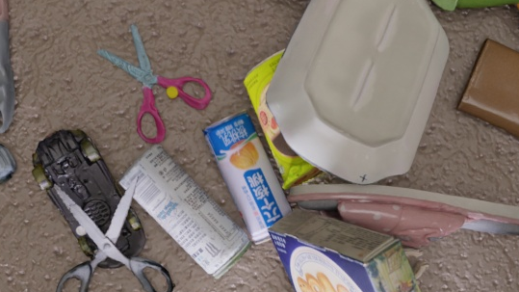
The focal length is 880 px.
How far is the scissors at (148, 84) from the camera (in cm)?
94.6
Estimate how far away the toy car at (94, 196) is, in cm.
92.3
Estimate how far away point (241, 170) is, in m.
0.903
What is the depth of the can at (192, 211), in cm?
92.2
